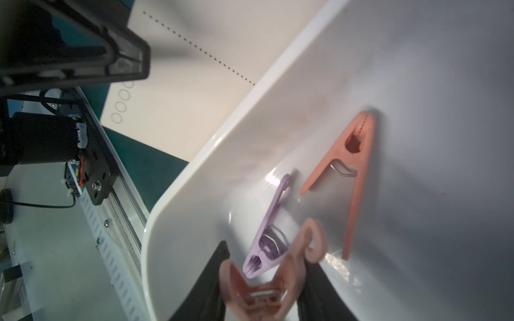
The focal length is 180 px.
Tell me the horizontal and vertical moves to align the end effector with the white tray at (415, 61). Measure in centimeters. Right by 8.3 centimetres, then up by 8.4 centimetres
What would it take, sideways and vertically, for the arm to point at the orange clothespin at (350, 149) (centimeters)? Right by 5.3 centimetres, then up by 4.2 centimetres
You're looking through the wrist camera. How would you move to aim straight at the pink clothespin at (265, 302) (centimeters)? Right by 0.3 centimetres, then down by 0.6 centimetres
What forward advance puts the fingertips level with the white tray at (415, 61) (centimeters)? Roughly 4.3 centimetres
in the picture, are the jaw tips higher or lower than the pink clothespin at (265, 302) Higher
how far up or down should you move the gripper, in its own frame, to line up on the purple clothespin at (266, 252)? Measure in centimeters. Down by 3.5 centimetres
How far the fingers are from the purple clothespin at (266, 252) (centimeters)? Roughly 4.4 centimetres
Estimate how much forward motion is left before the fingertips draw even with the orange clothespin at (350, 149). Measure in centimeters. Roughly 3.1 centimetres
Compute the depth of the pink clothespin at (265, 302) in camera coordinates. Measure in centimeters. Roughly 8.1 centimetres
